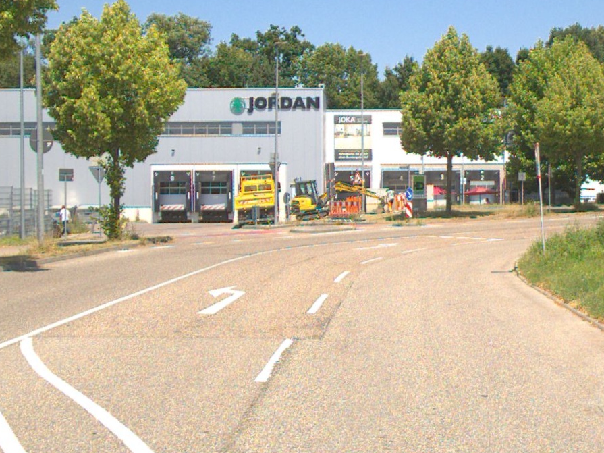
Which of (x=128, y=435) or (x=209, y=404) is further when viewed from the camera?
(x=209, y=404)

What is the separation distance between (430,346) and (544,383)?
96.5 inches

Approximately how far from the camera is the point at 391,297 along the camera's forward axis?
57.9 ft

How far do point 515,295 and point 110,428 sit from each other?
11471 mm

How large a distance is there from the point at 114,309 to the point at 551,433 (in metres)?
9.27

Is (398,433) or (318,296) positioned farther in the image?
(318,296)

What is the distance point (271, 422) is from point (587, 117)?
55576mm

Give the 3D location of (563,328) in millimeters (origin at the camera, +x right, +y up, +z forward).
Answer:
(3226, -1201, 13226)

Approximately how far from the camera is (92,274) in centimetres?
2245

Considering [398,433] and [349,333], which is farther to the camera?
[349,333]

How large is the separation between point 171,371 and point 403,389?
2.23 meters

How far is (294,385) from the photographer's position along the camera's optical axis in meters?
9.27

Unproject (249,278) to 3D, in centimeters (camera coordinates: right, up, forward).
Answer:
(-103, -97, 2166)

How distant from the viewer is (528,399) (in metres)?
8.45

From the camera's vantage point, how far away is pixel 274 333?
12822mm

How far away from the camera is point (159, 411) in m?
8.16

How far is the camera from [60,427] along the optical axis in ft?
24.9

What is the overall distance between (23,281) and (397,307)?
7777 mm

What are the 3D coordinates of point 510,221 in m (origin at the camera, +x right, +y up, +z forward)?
(10.79, 0.24, 55.65)

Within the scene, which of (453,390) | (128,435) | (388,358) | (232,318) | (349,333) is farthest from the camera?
(232,318)

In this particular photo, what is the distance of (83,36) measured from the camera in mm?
36202

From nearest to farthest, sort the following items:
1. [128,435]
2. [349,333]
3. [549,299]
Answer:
[128,435] → [349,333] → [549,299]

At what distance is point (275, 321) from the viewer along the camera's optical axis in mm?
14018
